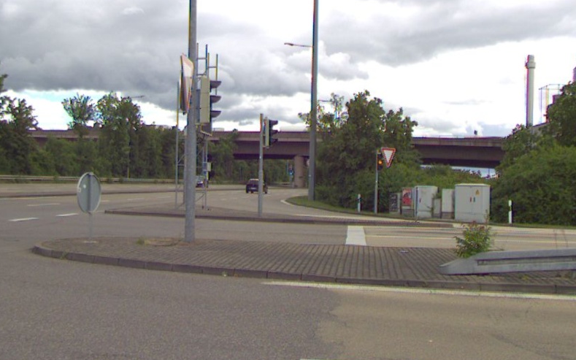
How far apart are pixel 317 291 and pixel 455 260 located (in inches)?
123

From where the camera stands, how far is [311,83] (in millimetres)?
53795

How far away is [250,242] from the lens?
13263 millimetres

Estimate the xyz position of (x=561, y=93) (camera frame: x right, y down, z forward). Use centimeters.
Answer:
(2261, -695, 6307)

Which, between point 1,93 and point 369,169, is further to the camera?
point 1,93

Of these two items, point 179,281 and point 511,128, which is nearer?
point 179,281

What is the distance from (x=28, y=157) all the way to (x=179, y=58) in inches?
2364

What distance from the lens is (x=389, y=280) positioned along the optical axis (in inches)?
393

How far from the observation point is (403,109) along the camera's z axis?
45.7m

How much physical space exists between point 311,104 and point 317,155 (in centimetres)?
440

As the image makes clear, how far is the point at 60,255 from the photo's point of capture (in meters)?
10.9

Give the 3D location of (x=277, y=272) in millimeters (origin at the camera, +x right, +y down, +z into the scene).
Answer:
(-175, 1249, 10233)

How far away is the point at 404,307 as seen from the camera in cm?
800

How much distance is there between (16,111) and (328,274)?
60955mm

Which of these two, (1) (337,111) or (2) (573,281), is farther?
(1) (337,111)

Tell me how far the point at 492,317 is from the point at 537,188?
29074mm

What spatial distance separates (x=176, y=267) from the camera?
399 inches

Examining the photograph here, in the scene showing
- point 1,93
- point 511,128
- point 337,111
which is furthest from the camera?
point 511,128

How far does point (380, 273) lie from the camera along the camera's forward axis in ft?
34.2

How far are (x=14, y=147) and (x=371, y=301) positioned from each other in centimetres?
6421

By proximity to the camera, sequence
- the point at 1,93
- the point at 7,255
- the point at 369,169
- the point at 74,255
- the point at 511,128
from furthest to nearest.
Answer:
the point at 511,128 > the point at 1,93 > the point at 369,169 > the point at 74,255 > the point at 7,255

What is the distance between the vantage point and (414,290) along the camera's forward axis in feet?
30.7

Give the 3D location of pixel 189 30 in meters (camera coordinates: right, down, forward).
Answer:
(-2.05, -2.96, 14.63)
